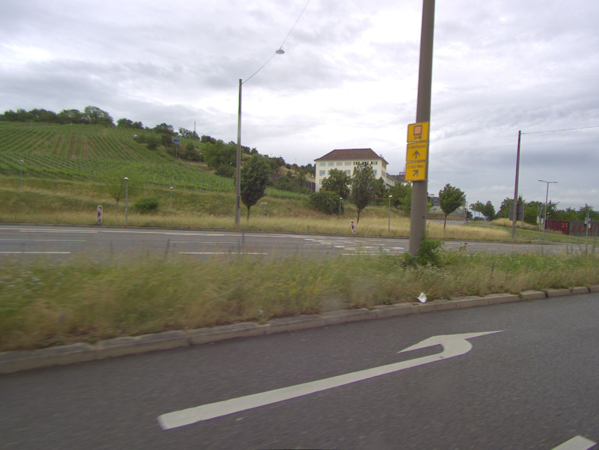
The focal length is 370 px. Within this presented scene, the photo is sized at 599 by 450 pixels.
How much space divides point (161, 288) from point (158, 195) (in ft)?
175

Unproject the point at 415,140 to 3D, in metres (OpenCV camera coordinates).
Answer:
(2.83, -1.96, 8.97)

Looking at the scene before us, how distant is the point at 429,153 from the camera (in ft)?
28.9

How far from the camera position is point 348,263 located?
830cm

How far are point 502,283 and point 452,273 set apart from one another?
59.7 inches

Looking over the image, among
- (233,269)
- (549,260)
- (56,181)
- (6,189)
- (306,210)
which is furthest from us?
(306,210)

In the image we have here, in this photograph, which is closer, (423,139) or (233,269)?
(233,269)

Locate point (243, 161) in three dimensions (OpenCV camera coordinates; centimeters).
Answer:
(-575, -626, 3786)

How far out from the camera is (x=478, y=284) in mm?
7803

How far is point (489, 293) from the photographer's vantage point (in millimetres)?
7607

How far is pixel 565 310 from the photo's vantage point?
22.3 feet

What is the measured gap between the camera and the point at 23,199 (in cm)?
4163

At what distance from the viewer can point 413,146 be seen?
902 centimetres

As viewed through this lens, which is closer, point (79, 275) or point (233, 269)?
point (79, 275)

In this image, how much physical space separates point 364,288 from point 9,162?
82001mm

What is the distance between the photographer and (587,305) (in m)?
7.29

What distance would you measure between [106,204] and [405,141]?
44.6m

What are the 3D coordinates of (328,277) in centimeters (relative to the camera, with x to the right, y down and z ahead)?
(57, 97, 709)

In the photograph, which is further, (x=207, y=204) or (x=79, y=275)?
(x=207, y=204)

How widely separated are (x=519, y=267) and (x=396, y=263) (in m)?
3.69

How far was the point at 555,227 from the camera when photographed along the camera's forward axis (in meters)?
70.0

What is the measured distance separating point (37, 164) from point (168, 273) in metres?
79.7

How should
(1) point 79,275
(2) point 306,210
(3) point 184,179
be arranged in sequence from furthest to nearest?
(3) point 184,179, (2) point 306,210, (1) point 79,275
